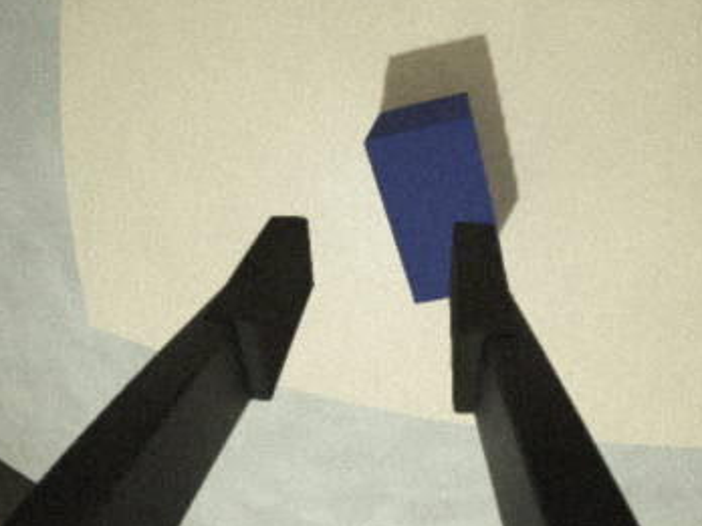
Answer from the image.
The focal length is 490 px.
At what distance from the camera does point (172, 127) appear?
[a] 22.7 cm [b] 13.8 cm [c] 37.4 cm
a

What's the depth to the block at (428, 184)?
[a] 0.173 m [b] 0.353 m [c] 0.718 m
a

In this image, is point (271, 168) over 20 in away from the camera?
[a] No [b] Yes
a

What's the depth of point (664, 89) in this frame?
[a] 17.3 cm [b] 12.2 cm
a

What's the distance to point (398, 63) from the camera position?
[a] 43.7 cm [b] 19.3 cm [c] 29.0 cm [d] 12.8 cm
b

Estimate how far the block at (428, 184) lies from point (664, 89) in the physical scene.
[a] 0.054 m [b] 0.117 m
b

